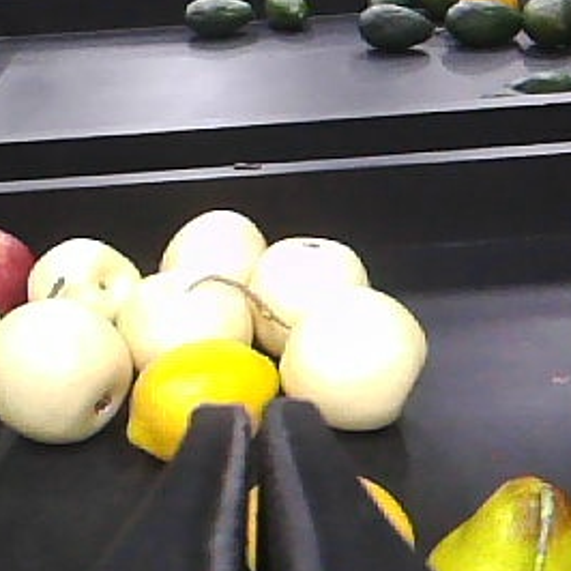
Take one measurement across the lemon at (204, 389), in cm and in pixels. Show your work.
True span ≈ 8.7 cm
Endpoints: (126, 423), (270, 361)
Span in pixels = √((270 − 126)² + (423 − 361)²) = 157 px
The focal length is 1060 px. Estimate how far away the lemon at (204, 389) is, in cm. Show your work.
Depth = focal length × true span ÷ span in pixels = 1060 × 8.7 ÷ 157 = 58.7 cm
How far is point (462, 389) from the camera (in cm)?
64.3
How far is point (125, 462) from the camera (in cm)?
60.3
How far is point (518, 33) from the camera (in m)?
1.40
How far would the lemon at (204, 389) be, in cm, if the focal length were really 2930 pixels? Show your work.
Depth = focal length × true span ÷ span in pixels = 2930 × 8.7 ÷ 157 = 162.4 cm
